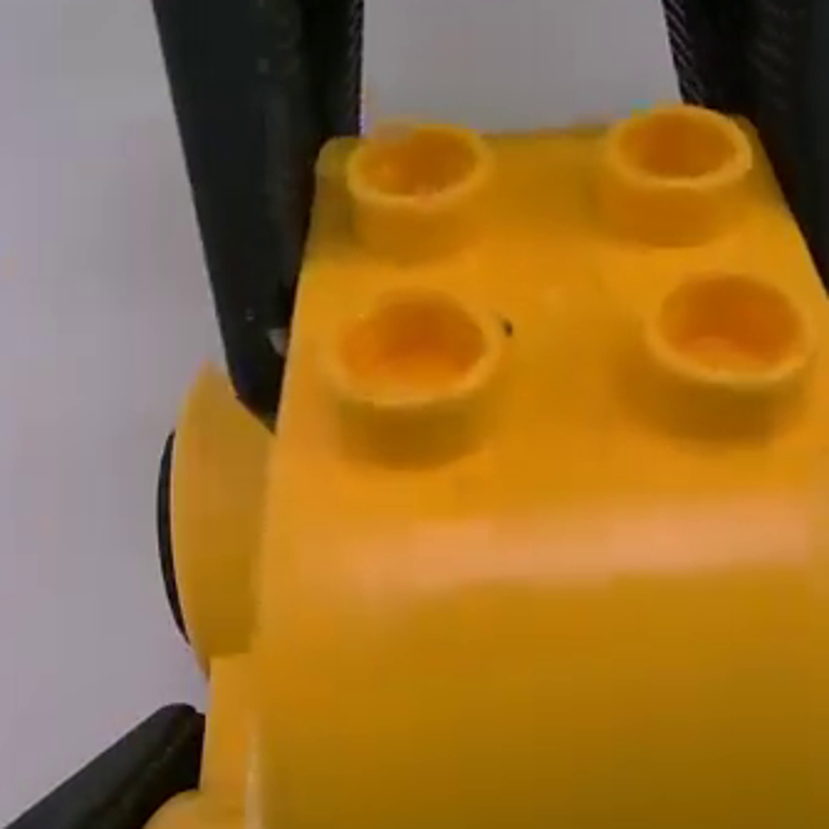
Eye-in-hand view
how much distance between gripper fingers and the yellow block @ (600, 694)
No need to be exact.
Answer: roughly 2 inches
